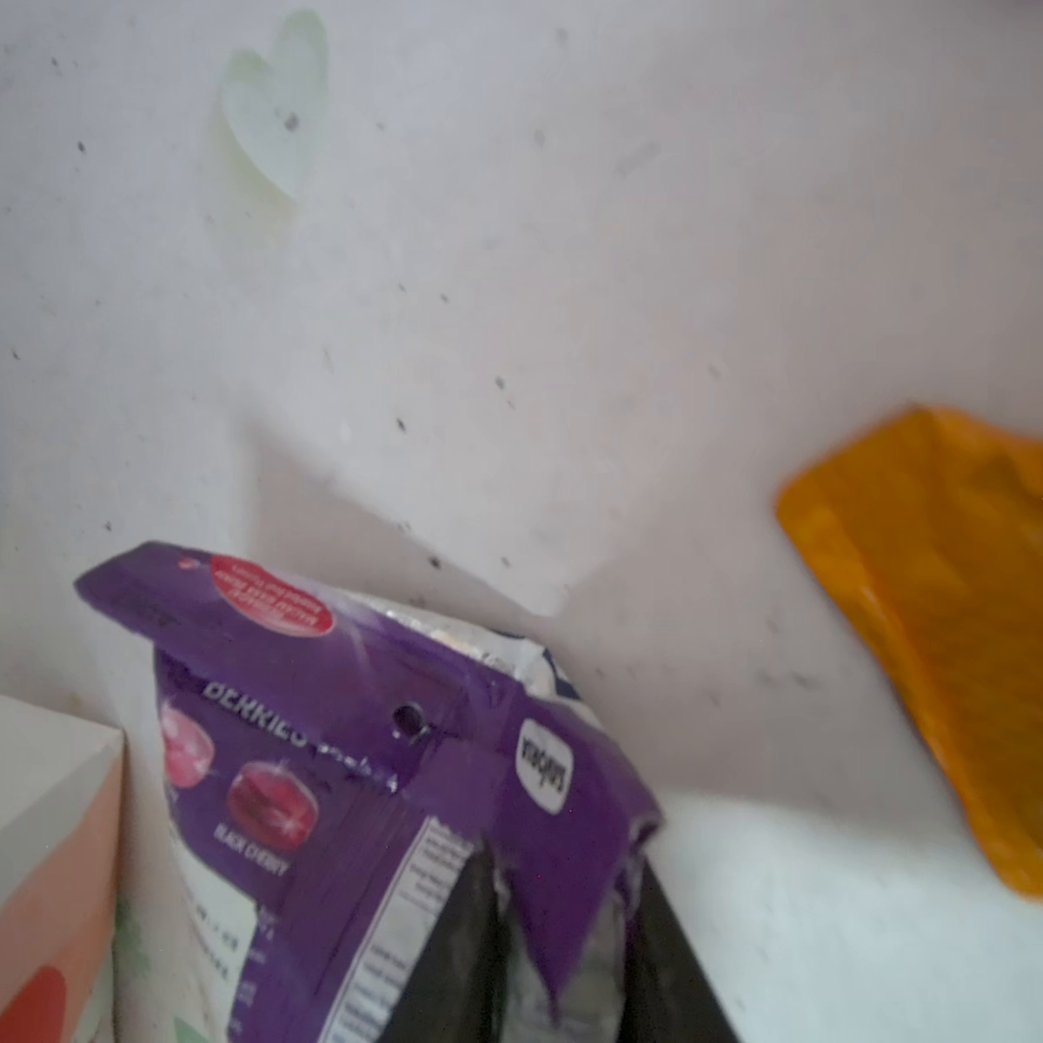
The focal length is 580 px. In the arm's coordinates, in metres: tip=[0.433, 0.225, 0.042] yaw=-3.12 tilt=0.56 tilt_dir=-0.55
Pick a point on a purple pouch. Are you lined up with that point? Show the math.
Purple pouch: at (283, 773)
Going straight down, the gripper lands at: (611, 797)
Gap right in the picture ≈ -0.047 m
Gap up in the picture ≈ 0.012 m
Picture right, in the arm's axes = (cos(yaw), sin(yaw)) = (cos(-3.12), sin(-3.12)) = (-1.000, -0.022)
Picture up, in the arm's axes = (-sin(yaw), cos(yaw)) = (0.022, -1.000)
Move = gap right × picture right + gap up × picture up = -0.047 × (-1.000, -0.022) + 0.012 × (0.022, -1.000) = (0.047, -0.011) m
Goal = tip + move = (0.433, 0.225) + (0.047, -0.011) = (0.480, 0.214) m
Length of the move = √(0.047² + (-0.011)²) = 0.048 m
Lined up (within 0.02 m)? 0.048 ≥ 0.02, so no
